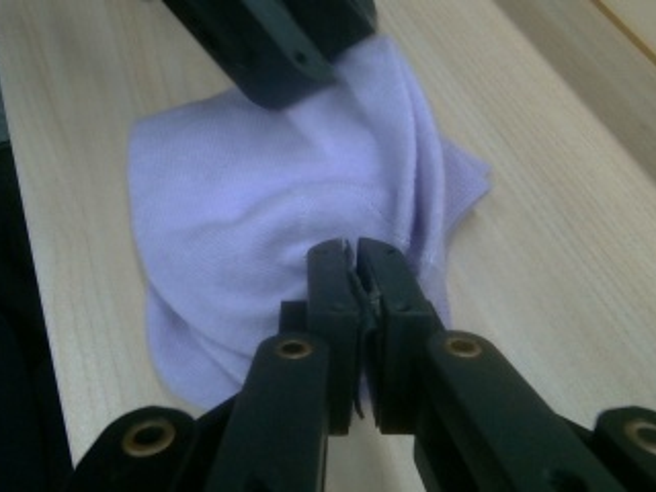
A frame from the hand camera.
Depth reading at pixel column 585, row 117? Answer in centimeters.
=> Its depth is about 14.5 cm.
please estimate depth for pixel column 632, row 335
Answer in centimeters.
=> I'd say 11.9 cm.
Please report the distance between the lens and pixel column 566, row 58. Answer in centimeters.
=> The camera is 15.5 cm from pixel column 566, row 58.
